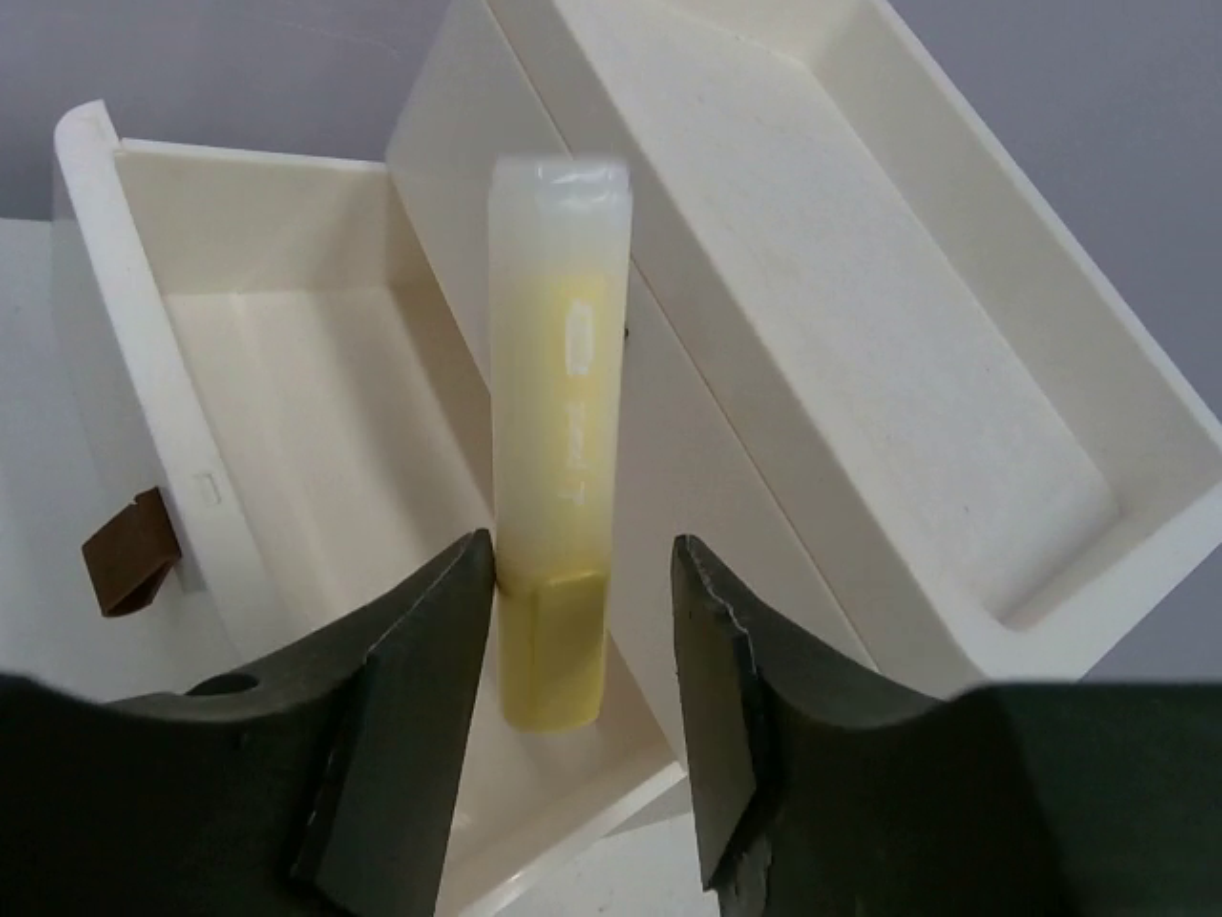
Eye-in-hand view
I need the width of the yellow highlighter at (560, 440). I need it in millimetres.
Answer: I'd say 22 millimetres.
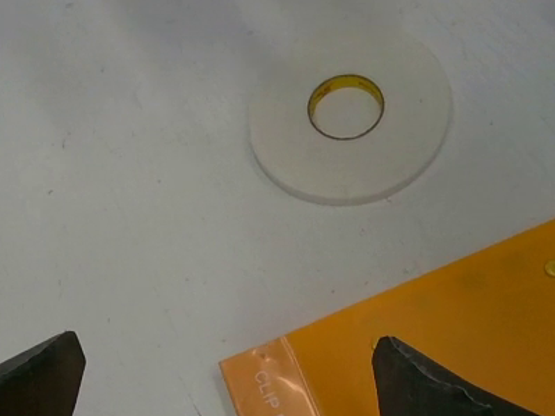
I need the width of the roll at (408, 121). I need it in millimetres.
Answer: I'd say 113 millimetres.
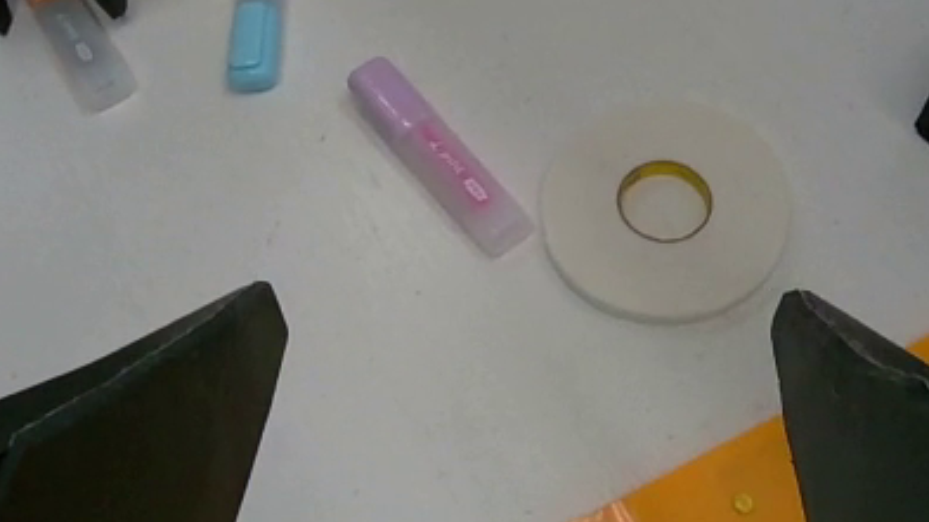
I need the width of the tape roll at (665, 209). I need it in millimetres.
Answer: I'd say 108 millimetres.
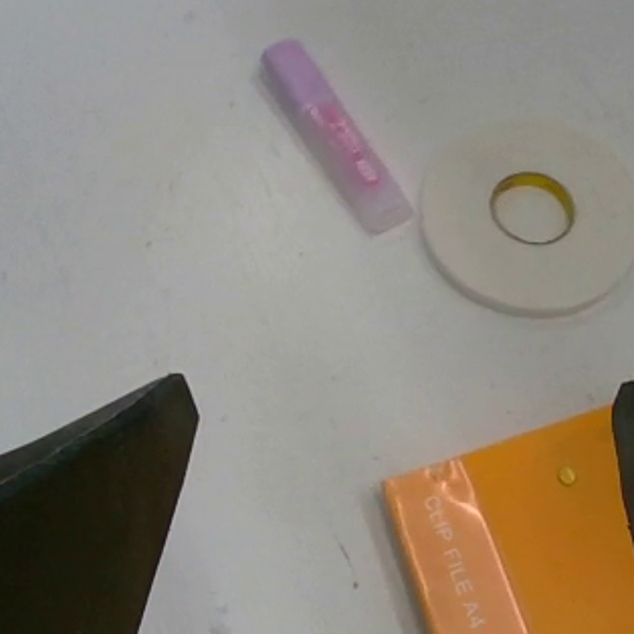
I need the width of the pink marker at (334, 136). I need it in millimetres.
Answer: I'd say 26 millimetres.
